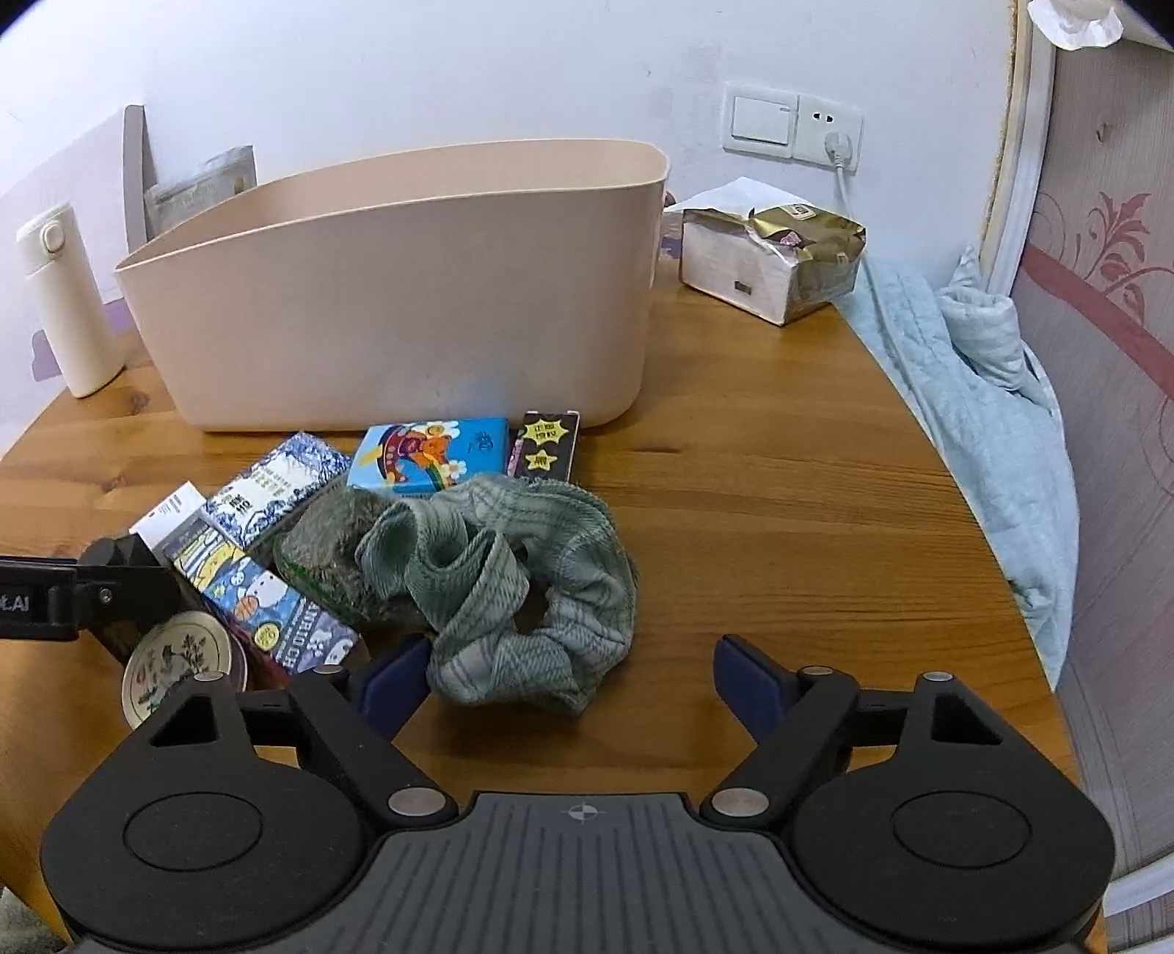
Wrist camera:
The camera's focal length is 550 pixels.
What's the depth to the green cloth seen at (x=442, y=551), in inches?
about 5.9 in

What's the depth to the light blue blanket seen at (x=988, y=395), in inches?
about 15.2 in

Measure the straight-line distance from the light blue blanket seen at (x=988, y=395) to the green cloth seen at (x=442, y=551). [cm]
about 48.4 cm

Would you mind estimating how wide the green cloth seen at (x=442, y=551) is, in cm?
about 8.5 cm

